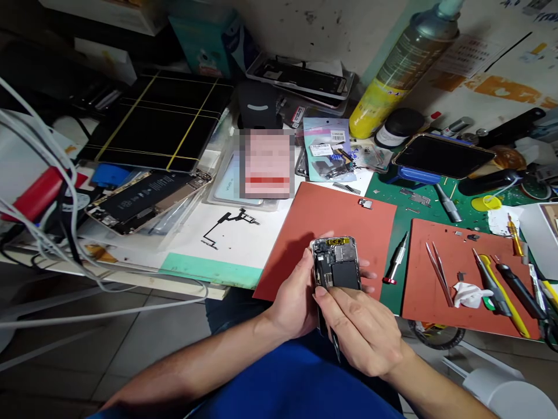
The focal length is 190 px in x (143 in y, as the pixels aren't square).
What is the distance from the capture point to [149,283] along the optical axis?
1.045ft

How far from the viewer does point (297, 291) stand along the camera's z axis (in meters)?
0.214

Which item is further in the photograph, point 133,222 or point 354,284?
point 133,222

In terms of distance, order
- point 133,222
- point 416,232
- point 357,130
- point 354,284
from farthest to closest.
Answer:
point 357,130 → point 416,232 → point 133,222 → point 354,284

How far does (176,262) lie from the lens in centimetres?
29.4

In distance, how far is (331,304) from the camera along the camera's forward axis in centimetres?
18.8

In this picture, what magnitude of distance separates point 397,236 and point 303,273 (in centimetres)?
20.7

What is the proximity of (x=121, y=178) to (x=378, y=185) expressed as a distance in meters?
0.423

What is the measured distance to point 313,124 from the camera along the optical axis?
35.0cm

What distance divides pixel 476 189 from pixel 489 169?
0.056 metres

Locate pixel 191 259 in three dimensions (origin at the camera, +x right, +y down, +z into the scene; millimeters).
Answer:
(-129, 99, 295)

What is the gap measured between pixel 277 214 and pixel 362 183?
0.606ft

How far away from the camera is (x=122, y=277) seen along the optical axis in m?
0.326

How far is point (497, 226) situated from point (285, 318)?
463 mm

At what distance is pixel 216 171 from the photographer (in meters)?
0.312

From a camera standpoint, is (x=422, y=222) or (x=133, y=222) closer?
(x=133, y=222)

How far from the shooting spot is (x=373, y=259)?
0.955ft

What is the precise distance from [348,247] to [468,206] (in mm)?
313

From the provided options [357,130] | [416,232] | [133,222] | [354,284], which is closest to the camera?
[354,284]

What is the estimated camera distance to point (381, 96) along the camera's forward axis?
0.268 metres

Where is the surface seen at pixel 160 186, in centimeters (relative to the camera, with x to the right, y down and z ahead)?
(-16.9, -4.5, 29.3)

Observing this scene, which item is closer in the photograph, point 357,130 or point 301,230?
point 301,230

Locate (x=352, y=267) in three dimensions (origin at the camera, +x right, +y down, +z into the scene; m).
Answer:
(0.108, 0.112, 0.259)
